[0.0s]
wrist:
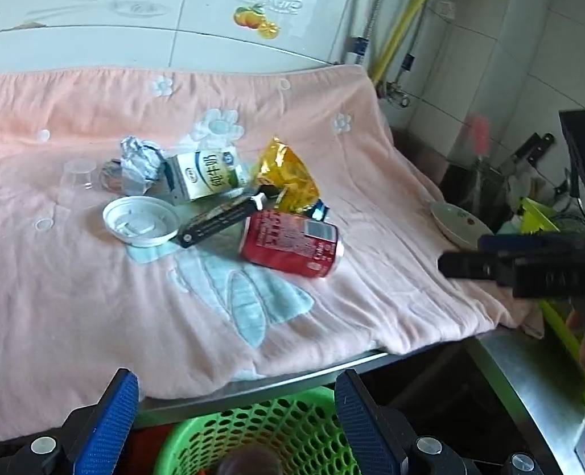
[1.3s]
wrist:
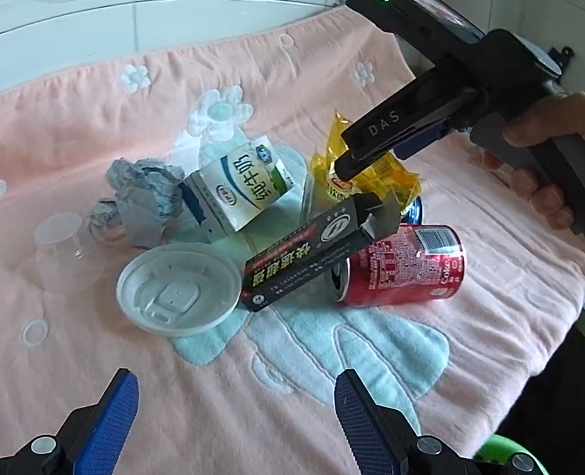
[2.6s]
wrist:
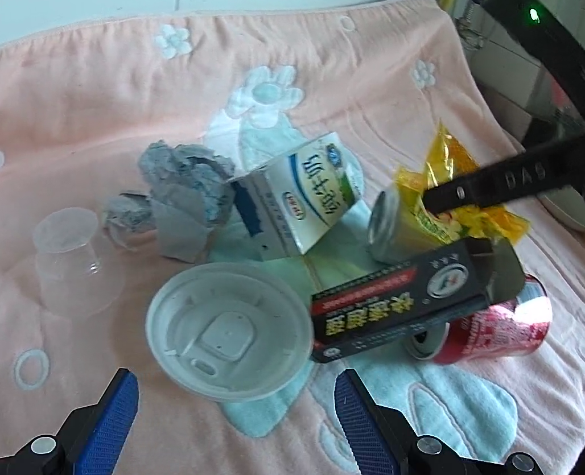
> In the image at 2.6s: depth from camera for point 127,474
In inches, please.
5.0 in
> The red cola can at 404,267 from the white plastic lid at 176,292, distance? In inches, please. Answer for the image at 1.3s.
6.9 in
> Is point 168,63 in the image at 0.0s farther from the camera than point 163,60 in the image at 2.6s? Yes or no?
yes
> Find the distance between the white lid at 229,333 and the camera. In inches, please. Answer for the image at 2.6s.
8.0 in
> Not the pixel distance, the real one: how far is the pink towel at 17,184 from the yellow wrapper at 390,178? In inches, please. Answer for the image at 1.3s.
16.6 in
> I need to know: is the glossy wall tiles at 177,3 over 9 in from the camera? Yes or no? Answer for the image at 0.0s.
yes
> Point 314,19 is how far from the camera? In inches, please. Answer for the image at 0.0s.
24.5 in
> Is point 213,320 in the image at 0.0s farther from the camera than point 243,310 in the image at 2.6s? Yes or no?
yes
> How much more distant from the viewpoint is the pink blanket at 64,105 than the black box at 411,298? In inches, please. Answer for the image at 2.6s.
3.5 in
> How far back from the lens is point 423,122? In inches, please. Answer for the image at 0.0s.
34.6 in
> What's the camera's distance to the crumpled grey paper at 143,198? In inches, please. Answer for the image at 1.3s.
10.3 in
